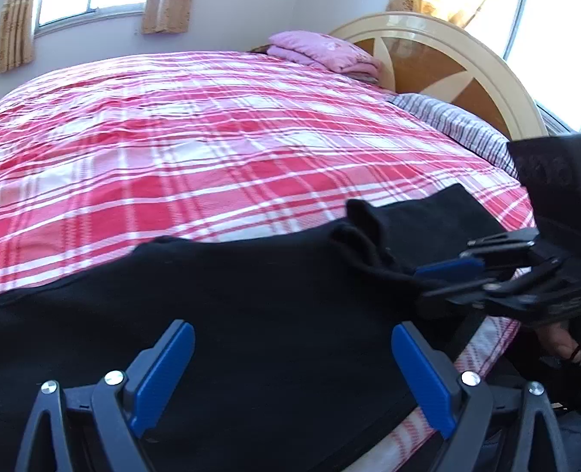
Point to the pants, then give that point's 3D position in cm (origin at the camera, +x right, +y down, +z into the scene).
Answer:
(256, 300), at (-2.0, 3.7, 14.7)

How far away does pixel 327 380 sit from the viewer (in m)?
0.129

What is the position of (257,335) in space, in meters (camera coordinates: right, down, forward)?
(-0.018, 0.053, 0.134)

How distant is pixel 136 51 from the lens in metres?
1.383

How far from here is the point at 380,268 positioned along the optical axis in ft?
0.567

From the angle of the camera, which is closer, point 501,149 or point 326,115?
point 326,115

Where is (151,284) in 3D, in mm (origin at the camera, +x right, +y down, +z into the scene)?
(-76, 25, 127)

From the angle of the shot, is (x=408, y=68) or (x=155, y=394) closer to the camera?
(x=155, y=394)

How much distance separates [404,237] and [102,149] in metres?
0.337

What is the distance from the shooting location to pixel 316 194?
0.255 metres

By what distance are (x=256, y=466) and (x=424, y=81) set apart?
150.4 centimetres

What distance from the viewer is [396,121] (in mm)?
660

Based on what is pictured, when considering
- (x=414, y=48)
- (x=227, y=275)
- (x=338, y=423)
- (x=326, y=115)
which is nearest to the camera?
(x=338, y=423)

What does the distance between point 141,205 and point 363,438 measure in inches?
8.96

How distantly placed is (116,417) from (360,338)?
140 millimetres

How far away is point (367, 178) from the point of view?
303 millimetres

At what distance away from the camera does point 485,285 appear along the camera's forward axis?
0.122m

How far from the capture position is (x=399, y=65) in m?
1.138
